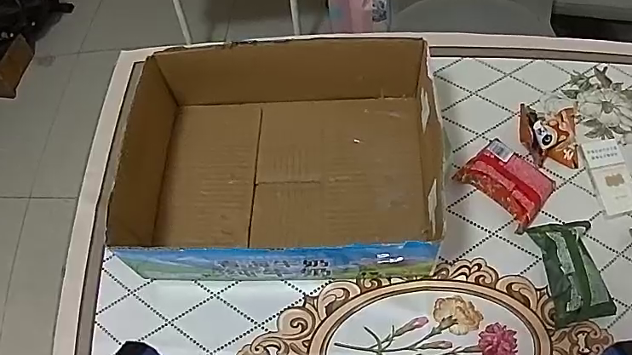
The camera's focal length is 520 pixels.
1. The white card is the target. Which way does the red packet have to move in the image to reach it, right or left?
Right.
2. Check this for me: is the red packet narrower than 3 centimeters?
No.
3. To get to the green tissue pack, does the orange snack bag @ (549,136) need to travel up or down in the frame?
Down.
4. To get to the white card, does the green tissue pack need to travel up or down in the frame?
Up.
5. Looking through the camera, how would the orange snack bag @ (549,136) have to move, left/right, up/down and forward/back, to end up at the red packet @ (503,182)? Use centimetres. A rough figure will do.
Left: 6 centimeters, down: 5 centimeters, back: 2 centimeters.
